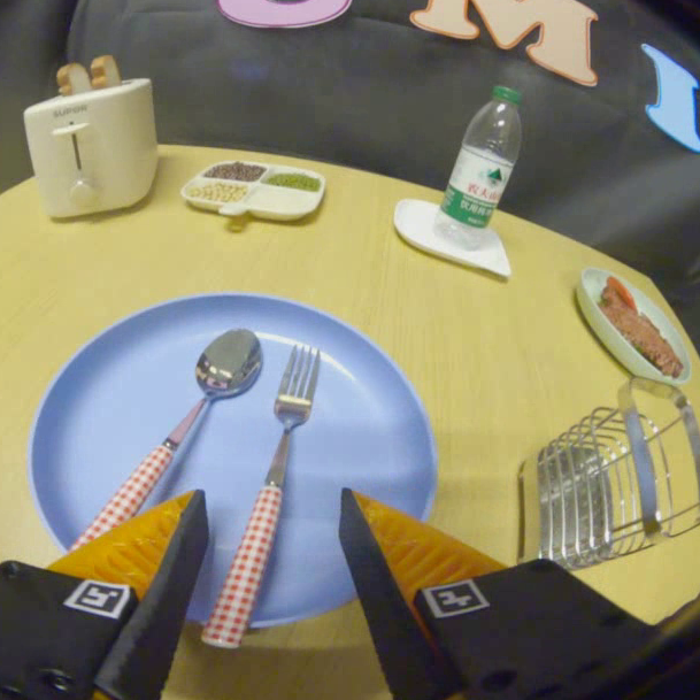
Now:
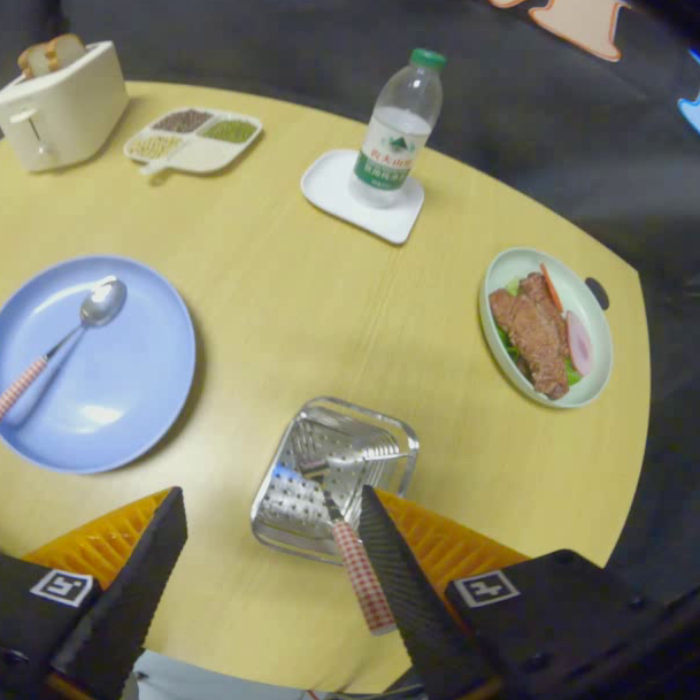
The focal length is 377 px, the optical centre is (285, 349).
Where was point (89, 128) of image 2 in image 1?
[137, 166]
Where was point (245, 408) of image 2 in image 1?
[469, 465]
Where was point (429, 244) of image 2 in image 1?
[524, 277]
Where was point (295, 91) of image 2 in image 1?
[321, 156]
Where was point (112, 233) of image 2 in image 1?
[201, 279]
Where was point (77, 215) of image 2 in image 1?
[140, 261]
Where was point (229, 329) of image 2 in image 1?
[409, 376]
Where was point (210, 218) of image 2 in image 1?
[322, 262]
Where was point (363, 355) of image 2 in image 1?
[539, 383]
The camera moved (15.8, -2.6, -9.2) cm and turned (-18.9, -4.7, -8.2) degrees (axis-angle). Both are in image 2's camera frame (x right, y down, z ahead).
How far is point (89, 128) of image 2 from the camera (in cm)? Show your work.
In image 1: (137, 166)
Lens distortion: too large to triangulate
Estimated depth ≈ 35.2 cm
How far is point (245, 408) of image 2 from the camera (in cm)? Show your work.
In image 1: (469, 465)
Lens distortion: too large to triangulate
Estimated depth ≈ 30.7 cm
